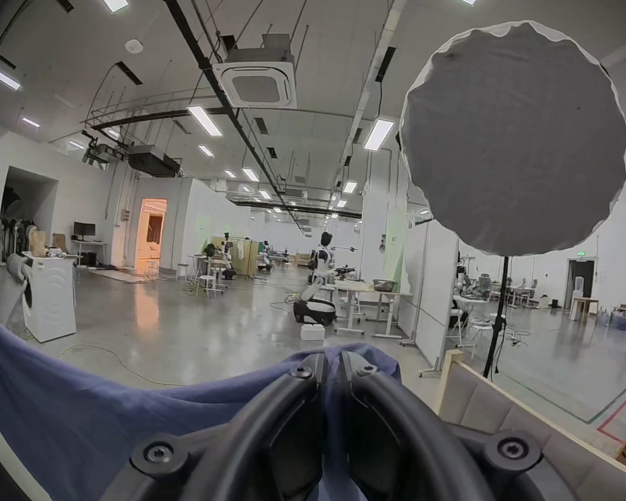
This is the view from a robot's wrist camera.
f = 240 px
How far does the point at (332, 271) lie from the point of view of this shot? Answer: 152.0in.
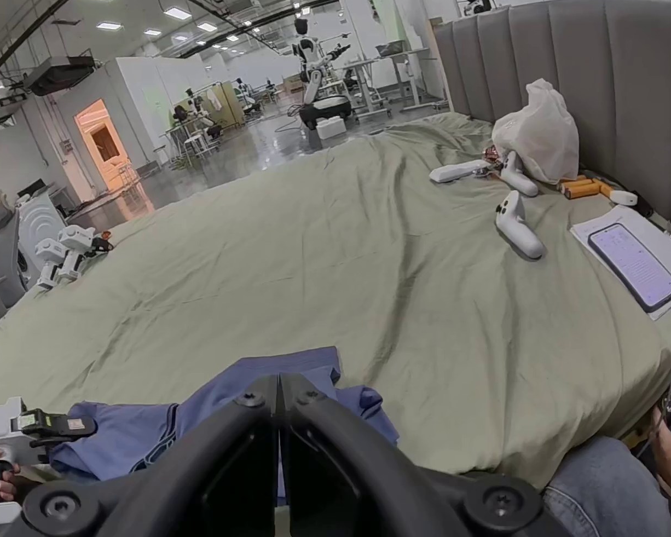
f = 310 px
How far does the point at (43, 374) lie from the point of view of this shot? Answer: 17.5in.
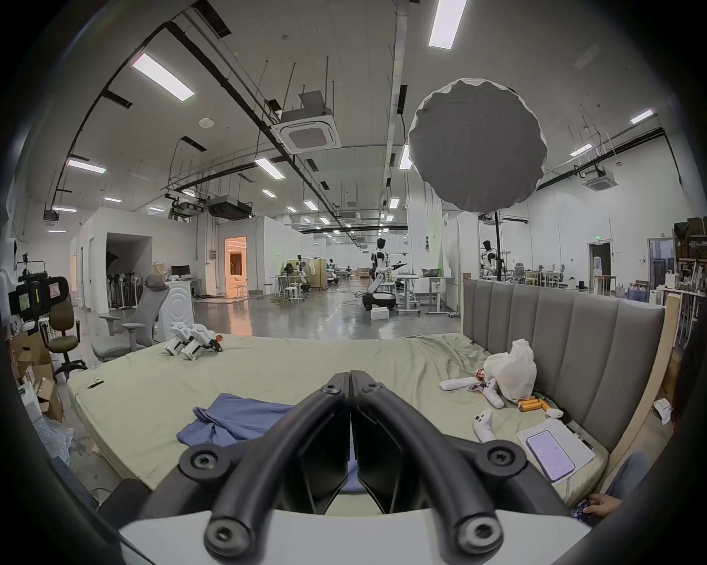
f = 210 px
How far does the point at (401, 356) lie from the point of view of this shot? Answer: 38.0in.
